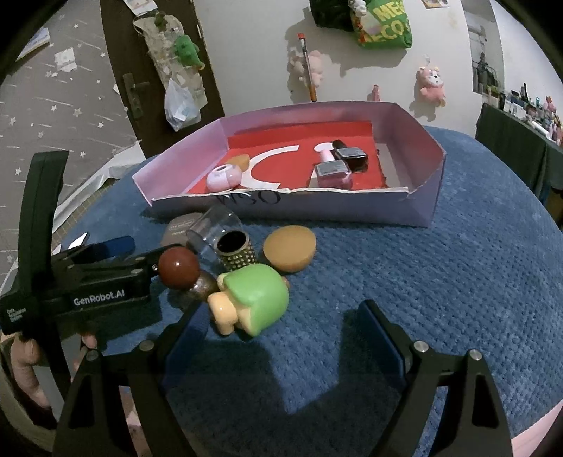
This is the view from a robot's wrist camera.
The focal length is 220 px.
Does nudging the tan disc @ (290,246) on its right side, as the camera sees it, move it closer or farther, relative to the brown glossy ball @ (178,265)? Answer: closer
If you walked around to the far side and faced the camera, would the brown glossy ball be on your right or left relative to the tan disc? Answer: right
